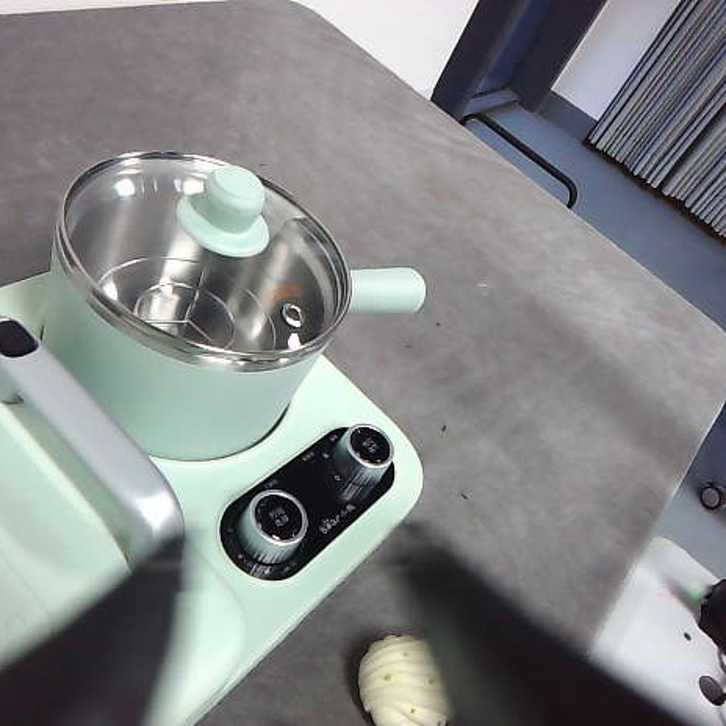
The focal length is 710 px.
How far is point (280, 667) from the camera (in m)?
0.40
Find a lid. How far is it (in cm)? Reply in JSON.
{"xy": [194, 254], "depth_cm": 37.8}
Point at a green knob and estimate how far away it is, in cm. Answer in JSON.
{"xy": [221, 218], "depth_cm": 34.9}
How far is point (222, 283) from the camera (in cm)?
38.6
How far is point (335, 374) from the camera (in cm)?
48.1
